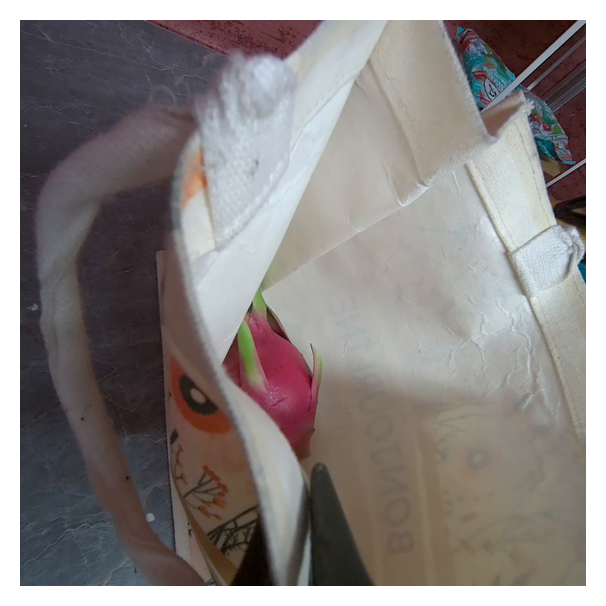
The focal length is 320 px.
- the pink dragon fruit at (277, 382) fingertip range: 5.6 inches
